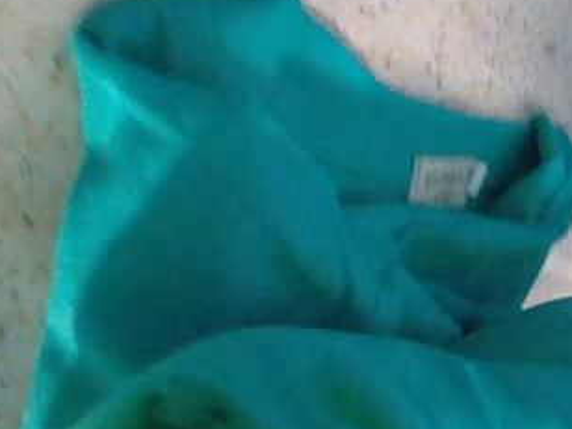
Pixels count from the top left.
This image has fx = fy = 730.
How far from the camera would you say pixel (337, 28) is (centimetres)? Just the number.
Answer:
16.3
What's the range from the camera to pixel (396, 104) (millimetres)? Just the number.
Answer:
182
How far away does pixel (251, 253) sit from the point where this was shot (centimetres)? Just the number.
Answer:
12.9
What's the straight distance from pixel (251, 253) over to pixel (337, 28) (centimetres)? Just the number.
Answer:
6.2
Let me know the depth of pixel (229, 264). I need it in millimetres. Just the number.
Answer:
127
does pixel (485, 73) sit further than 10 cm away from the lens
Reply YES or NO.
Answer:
YES
